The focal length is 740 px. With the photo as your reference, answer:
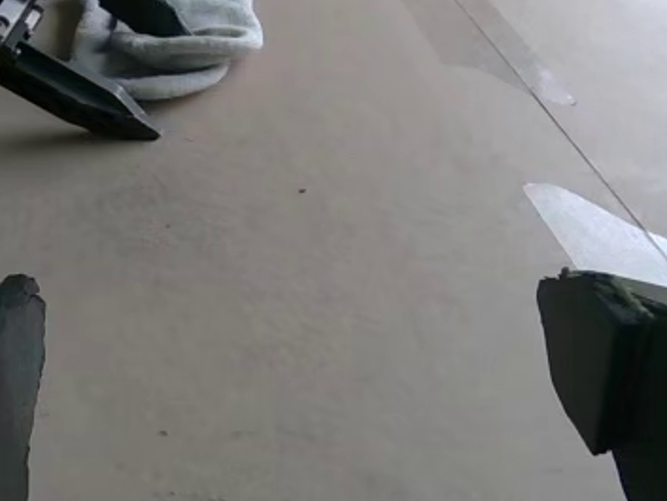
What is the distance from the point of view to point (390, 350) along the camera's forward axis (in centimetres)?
24.6

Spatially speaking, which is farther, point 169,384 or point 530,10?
point 530,10

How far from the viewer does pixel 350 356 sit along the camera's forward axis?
0.243m

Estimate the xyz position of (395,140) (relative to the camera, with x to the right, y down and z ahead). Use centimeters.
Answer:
(2.8, -5.0, 34.8)

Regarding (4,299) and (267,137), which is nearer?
(4,299)

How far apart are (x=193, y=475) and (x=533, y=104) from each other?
267 mm

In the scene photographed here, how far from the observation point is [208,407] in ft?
0.724

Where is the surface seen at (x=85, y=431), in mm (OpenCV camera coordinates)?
(-71, 53, 208)

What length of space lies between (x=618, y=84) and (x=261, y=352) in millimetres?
274

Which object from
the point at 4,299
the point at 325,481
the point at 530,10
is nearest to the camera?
the point at 4,299

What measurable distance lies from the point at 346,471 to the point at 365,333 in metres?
0.053

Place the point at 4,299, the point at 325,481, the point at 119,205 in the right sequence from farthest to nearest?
the point at 119,205, the point at 325,481, the point at 4,299

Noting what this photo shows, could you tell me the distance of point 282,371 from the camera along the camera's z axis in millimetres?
235

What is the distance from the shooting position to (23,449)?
0.284ft

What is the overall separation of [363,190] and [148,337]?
0.119 m

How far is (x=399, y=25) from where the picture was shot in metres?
0.448

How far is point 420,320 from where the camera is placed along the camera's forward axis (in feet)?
0.848

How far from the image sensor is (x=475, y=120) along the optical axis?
0.370 metres

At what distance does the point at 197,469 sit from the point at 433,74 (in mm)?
268

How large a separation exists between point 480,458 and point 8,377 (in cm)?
16.4

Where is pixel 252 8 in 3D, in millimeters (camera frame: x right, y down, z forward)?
(-50, -149, 449)

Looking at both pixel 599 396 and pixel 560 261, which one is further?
pixel 560 261

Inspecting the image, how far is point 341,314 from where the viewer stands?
10.12 inches
